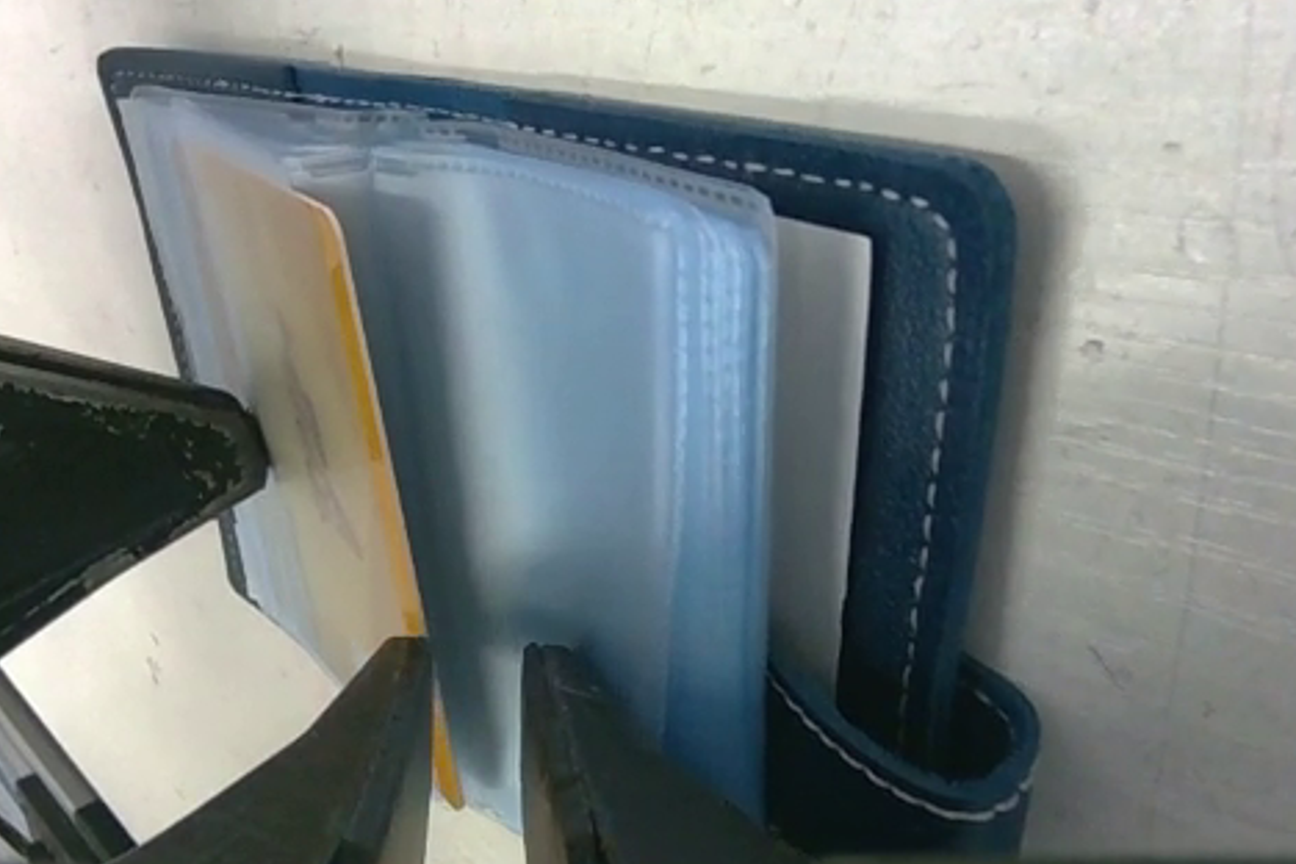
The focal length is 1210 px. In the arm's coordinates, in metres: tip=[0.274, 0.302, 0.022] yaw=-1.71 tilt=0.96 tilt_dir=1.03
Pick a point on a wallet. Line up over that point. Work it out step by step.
Wallet: at (607, 350)
Spot straight below the gripper: (490, 660)
Error right in the picture ≈ 0.019 m
Error up in the picture ≈ 0.049 m
Picture right, in the arm's axes = (cos(yaw), sin(yaw)) = (cos(-1.71), sin(-1.71)) = (-0.139, -0.990)
Picture up, in the arm's axes = (-sin(yaw), cos(yaw)) = (0.990, -0.139)
Move = error right · picture right + error up · picture up = 0.019 · (-0.139, -0.990) + 0.049 · (0.990, -0.139) = (0.046, -0.026) m
Goal = tip + move = (0.274, 0.302) + (0.046, -0.026) = (0.320, 0.276) m
Length of the move = √(0.046² + (-0.026)²) = 0.053 m
Already lined up (within 0.02 m)? 0.053 ≥ 0.02, so no
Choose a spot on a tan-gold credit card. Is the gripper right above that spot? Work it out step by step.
Tan-gold credit card: at (275, 234)
Spot straight below the gripper: (490, 660)
Error right in the picture ≈ -0.042 m
Error up in the picture ≈ 0.045 m
Picture right, in the arm's axes = (cos(yaw), sin(yaw)) = (cos(-1.71), sin(-1.71)) = (-0.139, -0.990)
Picture up, in the arm's axes = (-sin(yaw), cos(yaw)) = (0.990, -0.139)
Move = error right · picture right + error up · picture up = -0.042 · (-0.139, -0.990) + 0.045 · (0.990, -0.139) = (0.050, 0.035) m
Goal = tip + move = (0.274, 0.302) + (0.050, 0.035) = (0.324, 0.337) m
Length of the move = √(0.050² + 0.035²) = 0.061 m
Lined up (within 0.02 m)? 0.061 ≥ 0.02, so no
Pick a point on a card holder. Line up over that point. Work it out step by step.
Card holder: at (901, 746)
Spot straight below the gripper: (490, 660)
Error right in the picture ≈ 0.053 m
Error up in the picture ≈ 0.021 m, ignoring height (the point only appears below the landing spot because of the viewpoint)
Picture right, in the arm's axes = (cos(yaw), sin(yaw)) = (cos(-1.71), sin(-1.71)) = (-0.139, -0.990)
Picture up, in the arm's axes = (-sin(yaw), cos(yaw)) = (0.990, -0.139)
Move = error right · picture right + error up · picture up = 0.053 · (-0.139, -0.990) + 0.021 · (0.990, -0.139) = (0.013, -0.055) m
Goal = tip + move = (0.274, 0.302) + (0.013, -0.055) = (0.287, 0.247) m
Length of the move = √(0.013² + (-0.055)²) = 0.057 m
Already lined up (within 0.02 m)? 0.057 ≥ 0.02, so no
